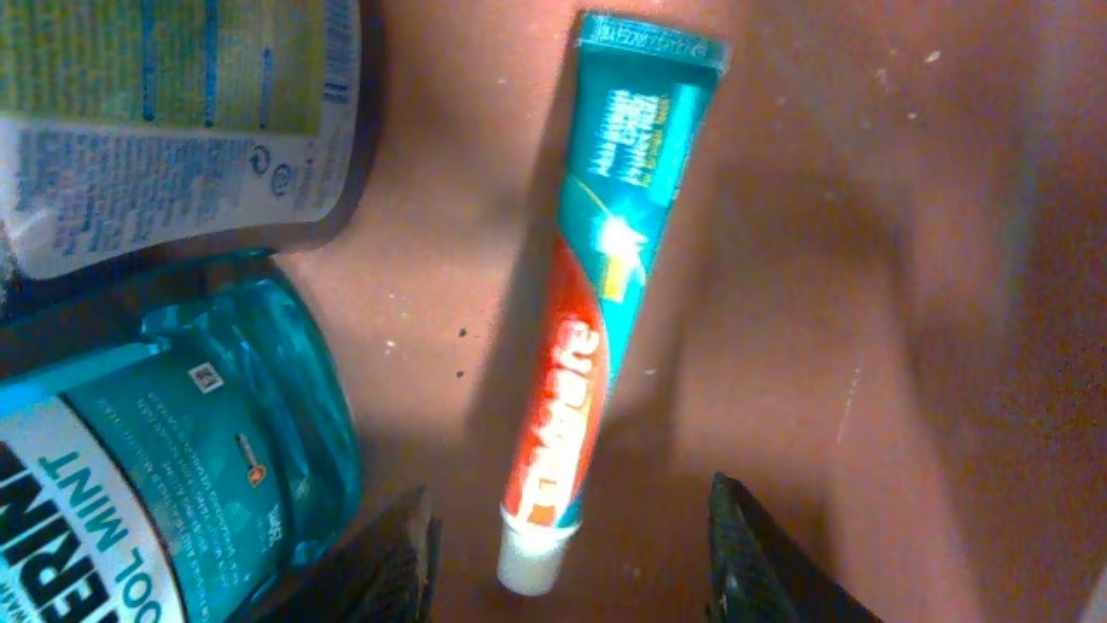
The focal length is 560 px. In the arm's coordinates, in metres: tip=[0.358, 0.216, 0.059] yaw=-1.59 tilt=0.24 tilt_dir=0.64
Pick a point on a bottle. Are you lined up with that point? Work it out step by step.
Bottle: at (182, 459)
Where the gripper would land: (572, 422)
Error right in the picture ≈ -0.074 m
Error up in the picture ≈ 0.002 m
Picture right, in the arm's axes = (cos(yaw), sin(yaw)) = (cos(-1.59), sin(-1.59)) = (-0.019, -1.000)
Picture up, in the arm's axes = (-sin(yaw), cos(yaw)) = (1.000, -0.019)
Move = error right · picture right + error up · picture up = -0.074 · (-0.019, -1.000) + 0.002 · (1.000, -0.019) = (0.003, 0.074) m
New position = tip + move = (0.358, 0.216) + (0.003, 0.074) = (0.361, 0.290) m
Length of the move = √(0.003² + 0.074²) = 0.074 m
Lined up (within 0.02 m)? 0.074 ≥ 0.02, so no
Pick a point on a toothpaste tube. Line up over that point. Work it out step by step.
Toothpaste tube: at (651, 70)
Where the gripper would land: (572, 422)
Error right in the picture ≈ 0.015 m
Error up in the picture ≈ 0.077 m
Picture right, in the arm's axes = (cos(yaw), sin(yaw)) = (cos(-1.59), sin(-1.59)) = (-0.019, -1.000)
Picture up, in the arm's axes = (-sin(yaw), cos(yaw)) = (1.000, -0.019)
Move = error right · picture right + error up · picture up = 0.015 · (-0.019, -1.000) + 0.077 · (1.000, -0.019) = (0.077, -0.016) m
New position = tip + move = (0.358, 0.216) + (0.077, -0.016) = (0.435, 0.200) m
Length of the move = √(0.077² + (-0.016)²) = 0.079 m
Lined up before the move (within 0.02 m)? 0.079 ≥ 0.02, so no
